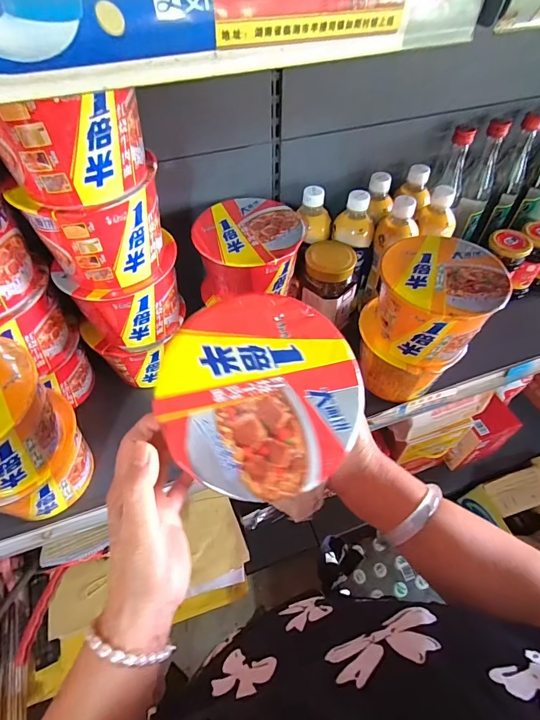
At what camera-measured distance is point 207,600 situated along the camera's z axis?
2.740 ft

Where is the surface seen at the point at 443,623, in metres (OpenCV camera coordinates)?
(0.096, 0.146, 0.214)

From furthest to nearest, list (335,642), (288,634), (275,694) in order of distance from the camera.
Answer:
(288,634), (335,642), (275,694)

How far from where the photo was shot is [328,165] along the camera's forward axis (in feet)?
1.861

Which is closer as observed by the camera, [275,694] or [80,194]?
[275,694]

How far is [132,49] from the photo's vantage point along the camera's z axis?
0.147 metres

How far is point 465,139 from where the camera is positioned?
21.36 inches

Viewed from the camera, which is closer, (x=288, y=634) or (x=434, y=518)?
(x=288, y=634)

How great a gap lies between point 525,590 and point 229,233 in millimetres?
457

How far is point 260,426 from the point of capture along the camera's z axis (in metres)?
0.268

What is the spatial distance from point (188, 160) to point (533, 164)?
545 mm

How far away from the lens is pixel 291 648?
240 millimetres

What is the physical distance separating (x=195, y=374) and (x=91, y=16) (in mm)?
188

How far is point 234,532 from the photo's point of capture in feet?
2.710

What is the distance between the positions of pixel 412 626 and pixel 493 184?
0.641 meters

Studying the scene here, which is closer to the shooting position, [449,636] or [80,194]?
[449,636]

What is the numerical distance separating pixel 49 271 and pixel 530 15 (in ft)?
1.526

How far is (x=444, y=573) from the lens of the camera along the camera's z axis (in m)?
0.308

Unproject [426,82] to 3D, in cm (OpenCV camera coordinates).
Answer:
(25.0, -44.3, 61.4)

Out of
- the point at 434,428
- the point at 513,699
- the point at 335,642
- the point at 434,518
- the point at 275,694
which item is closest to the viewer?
the point at 513,699

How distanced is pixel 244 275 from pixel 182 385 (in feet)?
0.803

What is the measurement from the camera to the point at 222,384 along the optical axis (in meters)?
0.271

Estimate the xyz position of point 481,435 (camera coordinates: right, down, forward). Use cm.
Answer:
(51.6, 18.5, 93.9)
